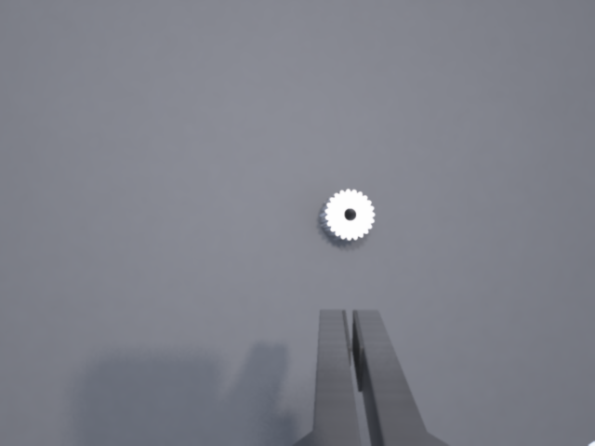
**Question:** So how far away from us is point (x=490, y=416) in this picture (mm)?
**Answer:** 240 mm

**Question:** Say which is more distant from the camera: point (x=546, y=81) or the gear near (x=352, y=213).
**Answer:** point (x=546, y=81)

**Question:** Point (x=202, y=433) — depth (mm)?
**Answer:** 213 mm

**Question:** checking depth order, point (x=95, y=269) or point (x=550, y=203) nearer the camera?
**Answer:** point (x=95, y=269)

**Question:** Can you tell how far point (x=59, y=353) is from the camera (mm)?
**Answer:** 206 mm

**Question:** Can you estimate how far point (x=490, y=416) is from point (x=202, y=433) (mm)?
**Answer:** 176 mm

